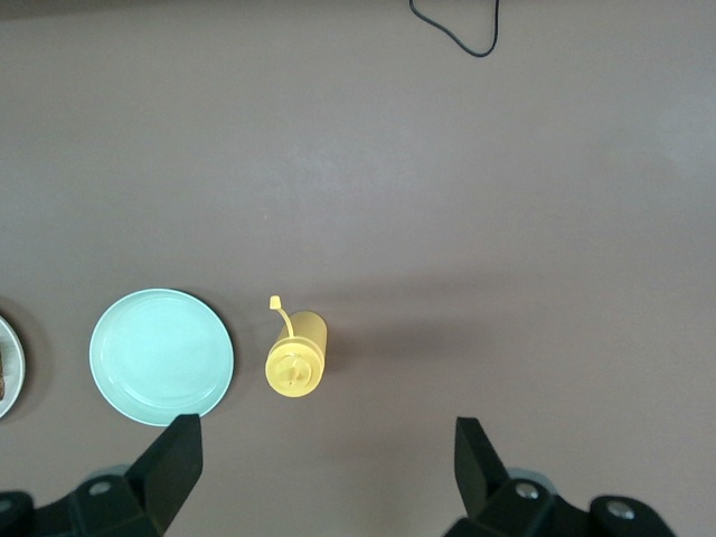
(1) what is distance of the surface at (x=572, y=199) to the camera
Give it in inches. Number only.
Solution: 24.4
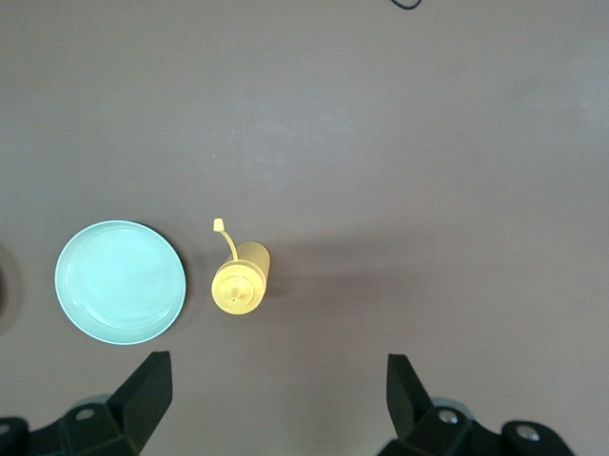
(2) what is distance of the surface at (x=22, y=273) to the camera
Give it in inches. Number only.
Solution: 22.9
